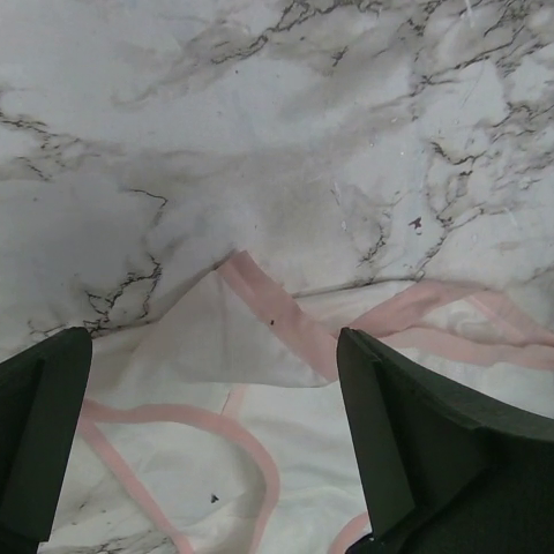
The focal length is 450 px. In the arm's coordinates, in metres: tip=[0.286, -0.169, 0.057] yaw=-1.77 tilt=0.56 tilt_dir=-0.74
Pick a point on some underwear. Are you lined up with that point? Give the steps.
Underwear: pixel (218, 424)
Going straight down, the gripper lands at: (184, 288)
Error right in the picture ≈ 0.015 m
Error up in the picture ≈ -0.078 m
Picture right, in the arm's axes = (cos(yaw), sin(yaw)) = (cos(-1.77), sin(-1.77)) = (-0.198, -0.980)
Picture up, in the arm's axes = (-sin(yaw), cos(yaw)) = (0.980, -0.198)
Move = error right * picture right + error up * picture up = 0.015 * (-0.198, -0.980) + (-0.078) * (0.980, -0.198) = (-0.079, 0.001) m
Target = tip + move = (0.286, -0.169) + (-0.079, 0.001) = (0.207, -0.168) m
Distance to move = sqrt((-0.079)^2 + 0.001^2) = 0.079 m
Lined up (within 0.02 m)? 0.079 >= 0.02, so no
